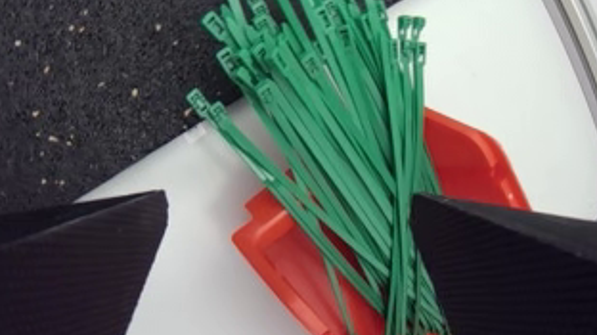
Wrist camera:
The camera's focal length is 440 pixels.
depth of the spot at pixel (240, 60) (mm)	204
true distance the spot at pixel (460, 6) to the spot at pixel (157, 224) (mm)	357
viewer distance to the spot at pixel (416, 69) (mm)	245
